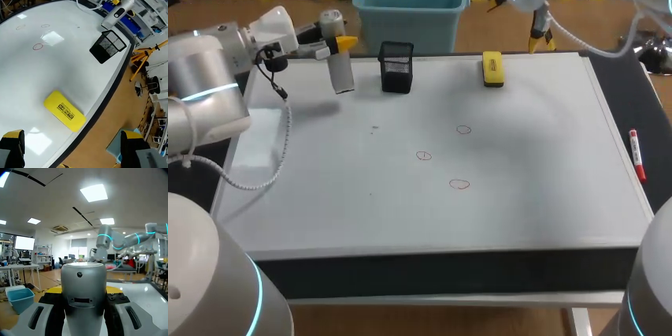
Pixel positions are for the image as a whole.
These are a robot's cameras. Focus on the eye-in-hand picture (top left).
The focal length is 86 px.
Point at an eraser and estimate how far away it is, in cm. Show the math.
Position in the image: (64, 111)
Endpoints: (48, 95), (81, 127)
Size in pixels = sqrt((81 - 48)^2 + (127 - 95)^2) = 46 px
Physical size ≈ 11.0 cm
Distance from the camera = focal length * physical size / size in pixels = 86 * 11.0 / 46 = 20.6 cm
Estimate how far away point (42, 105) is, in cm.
21.0
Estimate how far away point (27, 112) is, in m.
0.196
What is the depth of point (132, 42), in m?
0.428
